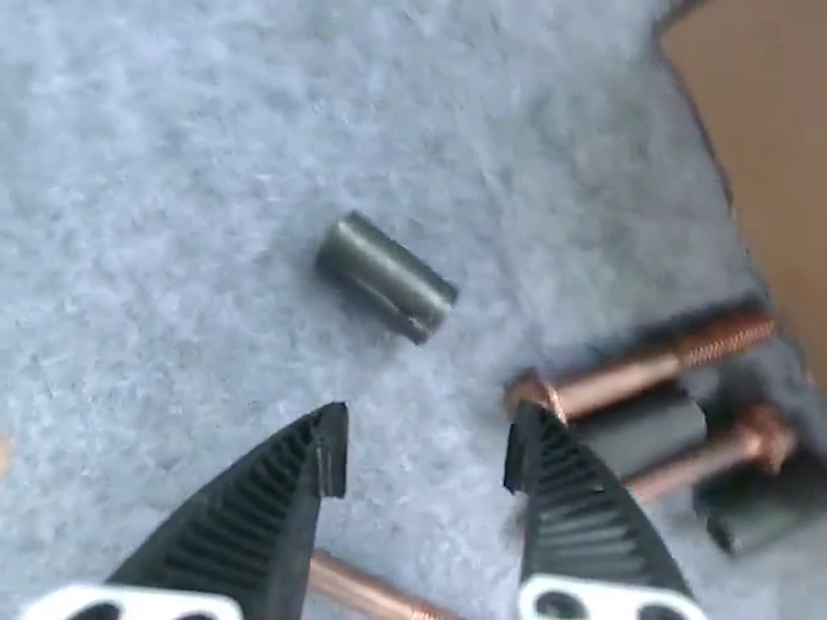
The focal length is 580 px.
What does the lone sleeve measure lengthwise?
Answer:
35 millimeters
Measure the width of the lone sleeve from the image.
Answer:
17 millimeters
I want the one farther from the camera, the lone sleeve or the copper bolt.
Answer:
the copper bolt
